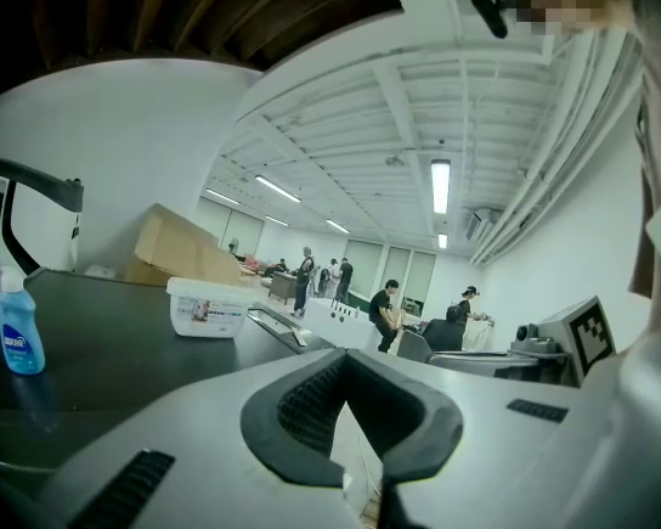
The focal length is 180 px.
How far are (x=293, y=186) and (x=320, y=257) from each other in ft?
6.510

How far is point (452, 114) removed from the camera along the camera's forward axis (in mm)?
1152

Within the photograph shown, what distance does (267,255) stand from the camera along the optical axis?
563.0 centimetres

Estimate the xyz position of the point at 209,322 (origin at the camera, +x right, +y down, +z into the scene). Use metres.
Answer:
(-0.227, 0.109, 0.304)

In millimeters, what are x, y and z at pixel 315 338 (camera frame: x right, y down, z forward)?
(-103, 492, 1166)

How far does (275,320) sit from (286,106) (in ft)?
7.362

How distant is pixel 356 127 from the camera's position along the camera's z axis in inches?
69.71

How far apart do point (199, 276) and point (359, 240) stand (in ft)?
14.575

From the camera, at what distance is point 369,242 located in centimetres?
477.6

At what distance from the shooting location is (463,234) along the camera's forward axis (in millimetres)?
3560

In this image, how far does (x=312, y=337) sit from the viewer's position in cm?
116.7

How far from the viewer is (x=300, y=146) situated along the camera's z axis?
246.5cm

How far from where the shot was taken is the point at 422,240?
13.823ft

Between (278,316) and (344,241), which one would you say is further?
(344,241)

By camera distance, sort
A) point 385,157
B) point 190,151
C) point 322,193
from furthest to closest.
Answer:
point 322,193
point 385,157
point 190,151

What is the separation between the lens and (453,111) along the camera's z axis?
1110 millimetres

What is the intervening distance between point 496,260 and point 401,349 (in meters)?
3.301

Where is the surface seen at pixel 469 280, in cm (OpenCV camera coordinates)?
(339.2, 40.3, 379.0)

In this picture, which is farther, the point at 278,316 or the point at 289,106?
the point at 289,106

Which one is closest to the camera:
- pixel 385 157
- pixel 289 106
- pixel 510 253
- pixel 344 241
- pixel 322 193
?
pixel 289 106

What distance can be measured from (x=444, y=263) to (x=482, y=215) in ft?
6.593

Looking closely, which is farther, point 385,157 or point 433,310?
point 433,310

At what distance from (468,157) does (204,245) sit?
2.539 metres
